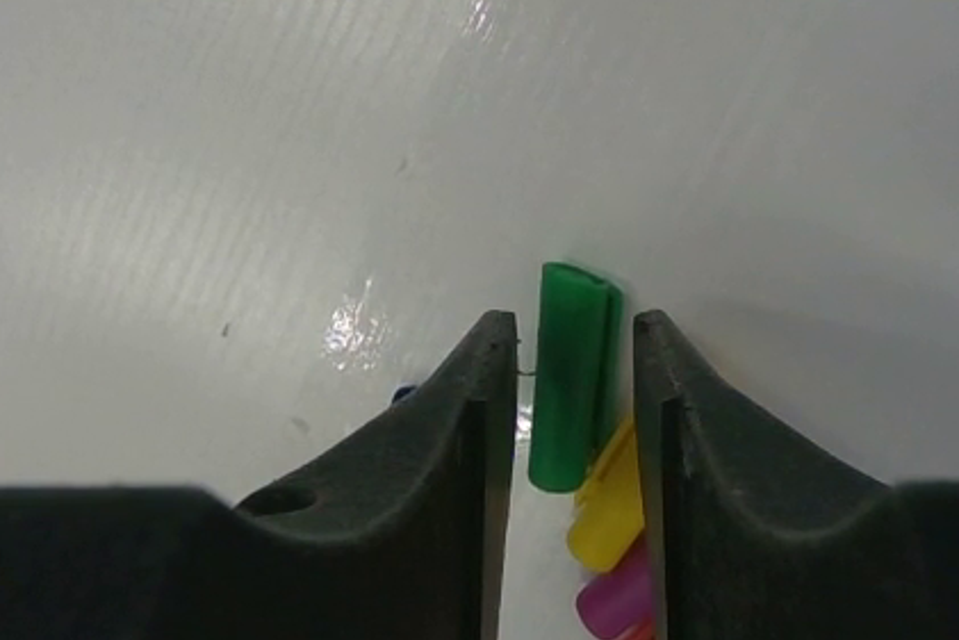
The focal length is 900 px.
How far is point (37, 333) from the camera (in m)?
0.178
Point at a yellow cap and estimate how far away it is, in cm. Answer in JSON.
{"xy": [607, 527], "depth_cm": 16.5}
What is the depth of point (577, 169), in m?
0.159
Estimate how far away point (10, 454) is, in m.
0.184
